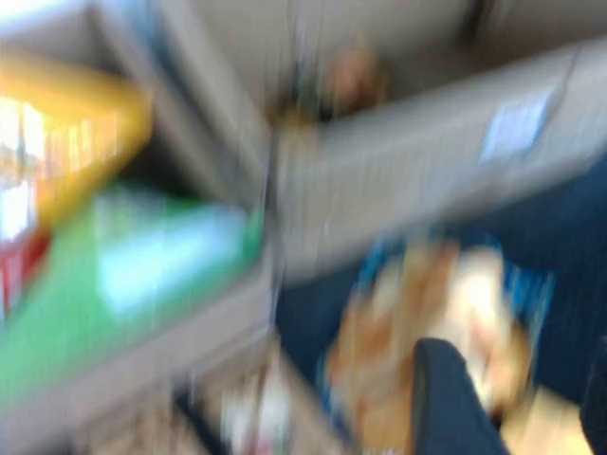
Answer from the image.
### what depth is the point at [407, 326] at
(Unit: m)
It's about 0.371 metres away.

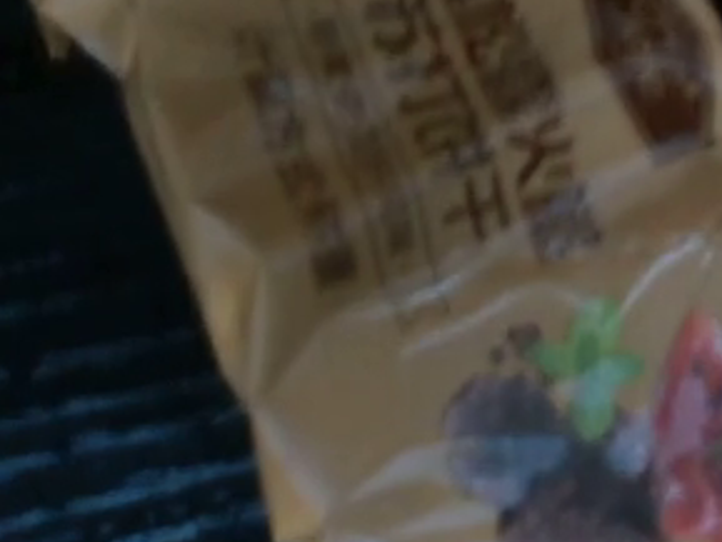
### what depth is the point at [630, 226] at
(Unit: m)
It's about 0.134 metres away.

